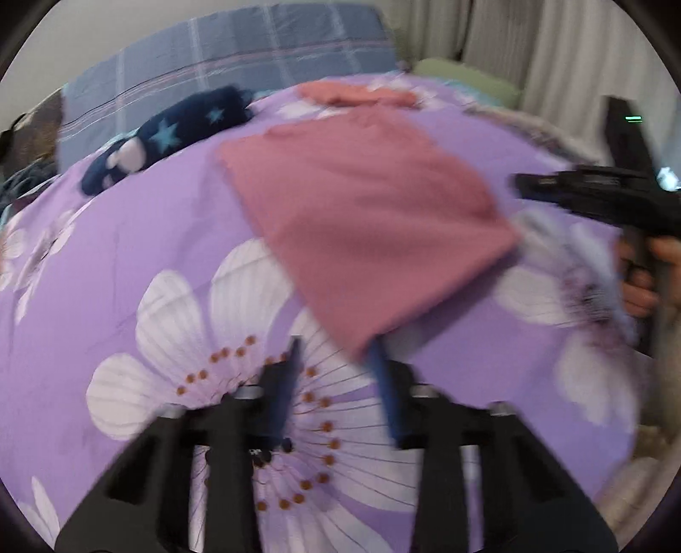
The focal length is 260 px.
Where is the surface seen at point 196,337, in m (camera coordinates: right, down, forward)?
(-0.089, 0.038, 0.144)

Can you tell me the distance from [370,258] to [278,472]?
14.0 cm

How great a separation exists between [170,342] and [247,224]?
0.114m

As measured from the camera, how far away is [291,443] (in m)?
0.112

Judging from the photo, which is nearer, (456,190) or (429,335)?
(429,335)

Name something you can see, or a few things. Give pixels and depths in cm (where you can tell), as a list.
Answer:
- folded dusty-pink garment (366, 204): 19.5 cm
- purple flowered bedspread (128, 234): 19.8 cm
- salmon garment (358, 94): 40.5 cm
- blue plaid quilt (238, 55)

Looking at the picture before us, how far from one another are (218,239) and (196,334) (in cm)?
8.5

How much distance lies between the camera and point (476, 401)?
121 mm

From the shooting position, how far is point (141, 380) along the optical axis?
0.403 ft

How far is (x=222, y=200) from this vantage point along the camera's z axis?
0.738ft

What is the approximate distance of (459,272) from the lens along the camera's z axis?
0.535ft

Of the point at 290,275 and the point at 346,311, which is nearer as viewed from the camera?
the point at 346,311

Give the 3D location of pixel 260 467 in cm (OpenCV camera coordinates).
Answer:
(-3.9, 9.7, 10.3)

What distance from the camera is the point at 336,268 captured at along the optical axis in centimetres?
16.9

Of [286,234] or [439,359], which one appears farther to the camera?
[286,234]

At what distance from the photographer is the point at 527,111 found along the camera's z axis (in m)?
0.775

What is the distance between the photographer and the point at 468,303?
6.52 inches

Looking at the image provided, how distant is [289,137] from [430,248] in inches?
9.02
